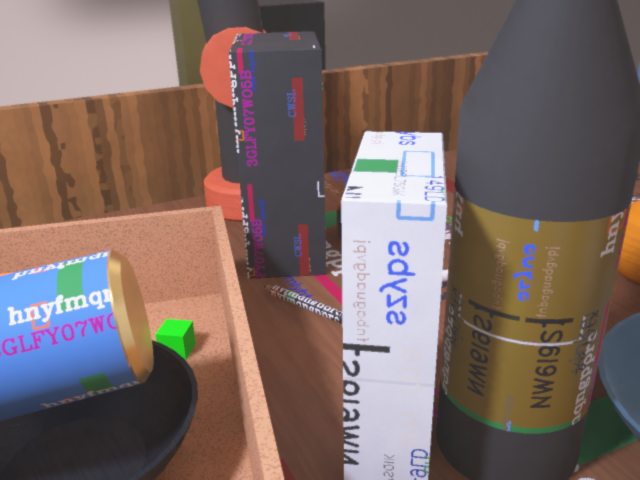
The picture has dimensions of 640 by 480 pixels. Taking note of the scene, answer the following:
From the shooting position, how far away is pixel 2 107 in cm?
64.6

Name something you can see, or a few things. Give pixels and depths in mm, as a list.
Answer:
- cube [177,336]: 409 mm

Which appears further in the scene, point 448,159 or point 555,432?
point 448,159

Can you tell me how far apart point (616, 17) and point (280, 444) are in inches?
10.44

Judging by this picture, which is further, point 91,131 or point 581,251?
point 91,131

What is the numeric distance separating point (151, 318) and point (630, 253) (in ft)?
1.195

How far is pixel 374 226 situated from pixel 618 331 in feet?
0.710

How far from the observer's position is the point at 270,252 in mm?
512

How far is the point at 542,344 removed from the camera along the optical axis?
0.900ft

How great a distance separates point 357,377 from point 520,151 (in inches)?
4.55

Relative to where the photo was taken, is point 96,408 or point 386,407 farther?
point 96,408

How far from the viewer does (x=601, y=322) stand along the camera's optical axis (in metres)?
0.281

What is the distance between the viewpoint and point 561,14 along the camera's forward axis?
233 millimetres

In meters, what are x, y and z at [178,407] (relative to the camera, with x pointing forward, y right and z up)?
(0.337, -0.077, -0.091)

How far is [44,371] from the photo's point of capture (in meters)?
0.268

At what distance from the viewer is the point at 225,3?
0.553 m

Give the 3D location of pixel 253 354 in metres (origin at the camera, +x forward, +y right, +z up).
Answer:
(0.300, -0.032, -0.055)

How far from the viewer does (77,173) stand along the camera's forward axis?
0.691m
